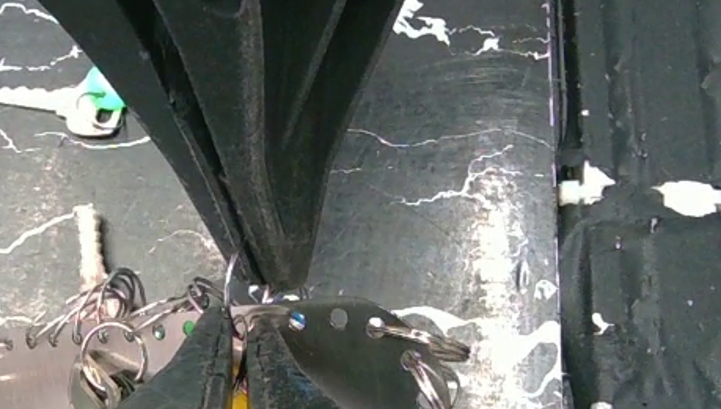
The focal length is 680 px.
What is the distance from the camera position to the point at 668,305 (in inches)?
8.86

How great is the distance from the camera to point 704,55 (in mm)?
258

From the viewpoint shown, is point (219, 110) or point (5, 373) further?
point (5, 373)

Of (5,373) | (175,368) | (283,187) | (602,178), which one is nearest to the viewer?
(175,368)

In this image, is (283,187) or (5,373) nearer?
(283,187)

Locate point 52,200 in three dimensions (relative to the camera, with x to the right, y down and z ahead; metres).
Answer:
(-0.109, -0.002, 0.228)

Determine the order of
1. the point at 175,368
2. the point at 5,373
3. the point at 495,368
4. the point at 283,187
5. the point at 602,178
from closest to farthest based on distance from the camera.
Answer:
the point at 175,368 → the point at 283,187 → the point at 5,373 → the point at 495,368 → the point at 602,178

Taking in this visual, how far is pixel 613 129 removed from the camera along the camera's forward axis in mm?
247

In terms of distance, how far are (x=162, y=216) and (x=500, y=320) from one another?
11.6cm

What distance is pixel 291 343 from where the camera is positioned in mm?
140

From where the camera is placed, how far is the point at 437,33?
0.256 m

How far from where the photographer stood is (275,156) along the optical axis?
0.131 meters

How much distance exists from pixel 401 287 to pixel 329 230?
0.098 feet

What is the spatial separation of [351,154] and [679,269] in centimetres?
10.9

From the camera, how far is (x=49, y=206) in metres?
0.227

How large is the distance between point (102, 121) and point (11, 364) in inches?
3.94

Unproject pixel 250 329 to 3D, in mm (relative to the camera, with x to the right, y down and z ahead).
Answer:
(-22, 24, 130)

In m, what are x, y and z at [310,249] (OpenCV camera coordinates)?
(-0.012, 0.010, 0.152)

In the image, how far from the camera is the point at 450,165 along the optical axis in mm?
237

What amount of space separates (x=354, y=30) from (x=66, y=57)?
153mm

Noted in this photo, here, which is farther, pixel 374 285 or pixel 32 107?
pixel 32 107

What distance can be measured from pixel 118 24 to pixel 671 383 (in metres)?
0.190

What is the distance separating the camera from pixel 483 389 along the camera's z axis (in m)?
0.210
